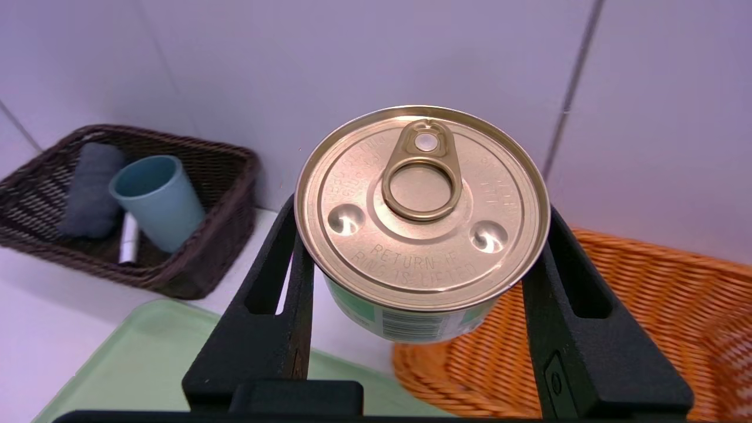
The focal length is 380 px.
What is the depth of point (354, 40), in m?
0.329
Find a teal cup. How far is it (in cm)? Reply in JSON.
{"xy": [155, 199], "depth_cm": 41.0}
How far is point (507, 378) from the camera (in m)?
0.346
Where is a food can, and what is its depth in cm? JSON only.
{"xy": [422, 211], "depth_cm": 9.7}
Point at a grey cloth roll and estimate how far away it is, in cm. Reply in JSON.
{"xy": [91, 188], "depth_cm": 48.0}
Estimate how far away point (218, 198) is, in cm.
53.1
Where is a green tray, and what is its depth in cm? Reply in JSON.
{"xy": [134, 359], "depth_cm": 39.5}
